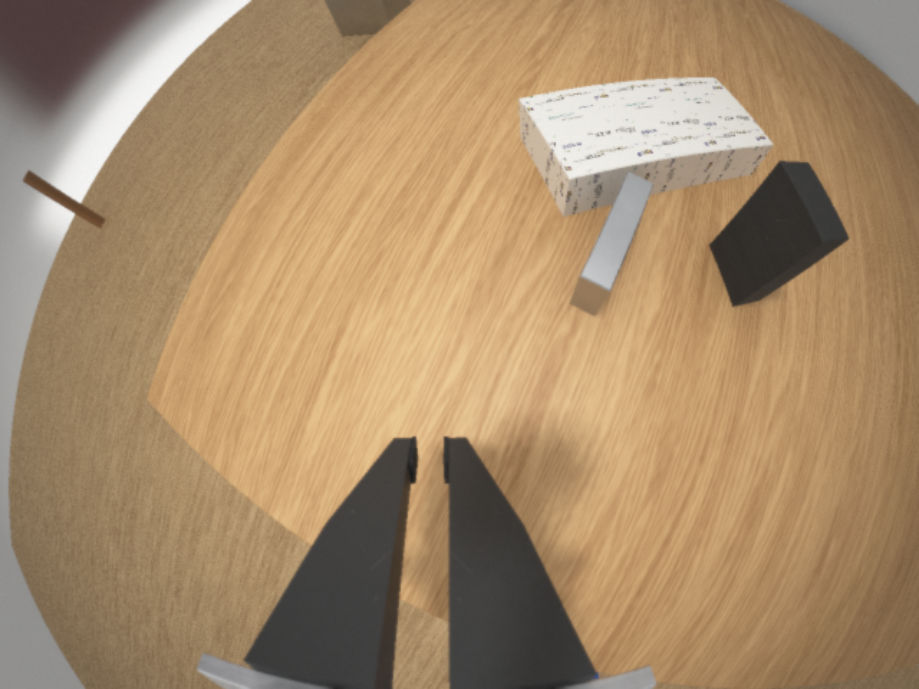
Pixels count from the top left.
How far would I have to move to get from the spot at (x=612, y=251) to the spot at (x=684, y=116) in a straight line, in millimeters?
about 152 mm
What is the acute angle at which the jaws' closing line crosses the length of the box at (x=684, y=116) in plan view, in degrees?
about 15 degrees
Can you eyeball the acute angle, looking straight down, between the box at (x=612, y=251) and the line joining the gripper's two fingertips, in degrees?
about 58 degrees
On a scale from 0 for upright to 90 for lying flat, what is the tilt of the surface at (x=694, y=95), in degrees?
about 90 degrees
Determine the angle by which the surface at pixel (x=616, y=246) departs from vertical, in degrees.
about 90 degrees
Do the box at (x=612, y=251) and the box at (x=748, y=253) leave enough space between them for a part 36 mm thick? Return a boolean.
true
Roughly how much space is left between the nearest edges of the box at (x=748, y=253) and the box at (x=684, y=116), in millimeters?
about 54 mm
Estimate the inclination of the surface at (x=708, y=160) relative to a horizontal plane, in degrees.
about 90 degrees
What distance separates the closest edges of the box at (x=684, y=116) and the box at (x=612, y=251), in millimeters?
about 4 mm
